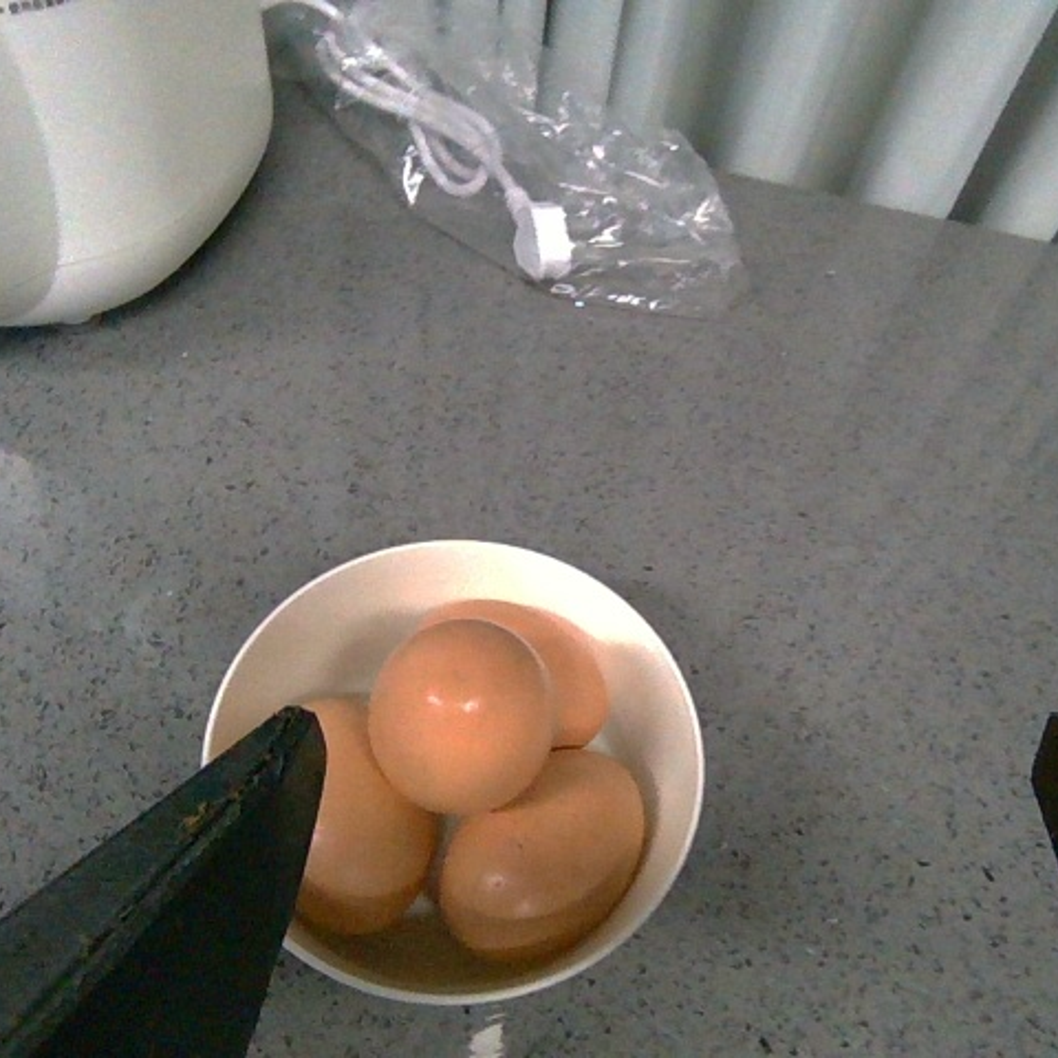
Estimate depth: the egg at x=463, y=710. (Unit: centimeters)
It's roughly 18.0 centimeters from the lens.

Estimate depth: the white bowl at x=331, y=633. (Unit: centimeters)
It's roughly 23.3 centimeters from the lens.

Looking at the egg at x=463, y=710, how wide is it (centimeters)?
It measures about 3.9 centimeters.

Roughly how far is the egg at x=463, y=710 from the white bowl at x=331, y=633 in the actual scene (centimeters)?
Around 6.9 centimeters, point to point.

